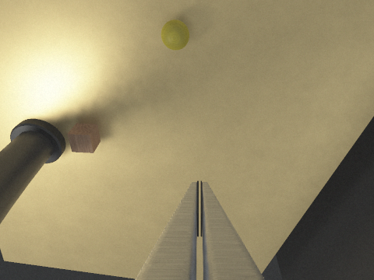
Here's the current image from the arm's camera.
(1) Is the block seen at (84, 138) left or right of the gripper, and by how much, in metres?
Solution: left 0.195
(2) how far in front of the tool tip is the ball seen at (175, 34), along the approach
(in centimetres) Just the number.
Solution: 26.3
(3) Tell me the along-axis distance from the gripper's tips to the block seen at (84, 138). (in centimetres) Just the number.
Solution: 26.5
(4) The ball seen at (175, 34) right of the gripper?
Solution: No.
